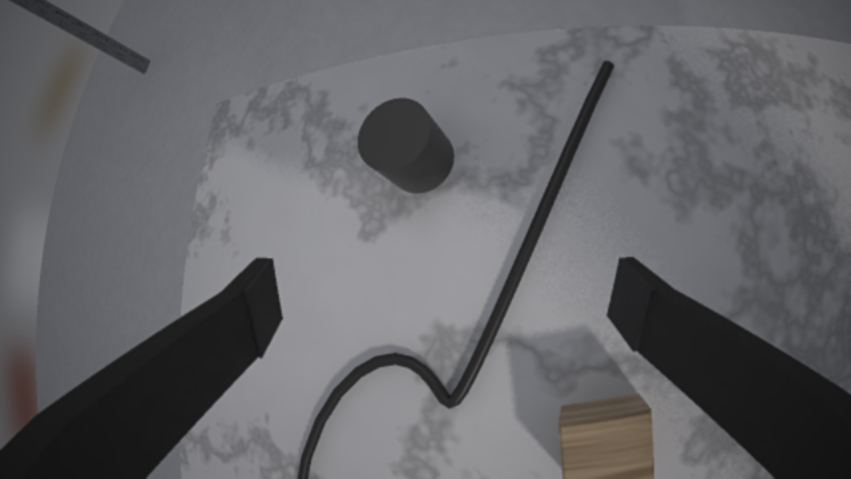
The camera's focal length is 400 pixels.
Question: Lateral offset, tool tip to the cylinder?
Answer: left: 1.6 cm

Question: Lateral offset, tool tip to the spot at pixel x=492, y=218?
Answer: right: 2.9 cm

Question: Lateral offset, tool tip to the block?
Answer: right: 6.3 cm

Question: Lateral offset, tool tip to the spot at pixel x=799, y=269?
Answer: right: 18.1 cm

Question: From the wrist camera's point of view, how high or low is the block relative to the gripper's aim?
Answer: down: 6.1 cm

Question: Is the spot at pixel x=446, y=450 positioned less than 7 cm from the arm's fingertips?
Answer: nope

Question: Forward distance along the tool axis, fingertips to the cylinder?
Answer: about 8.4 cm

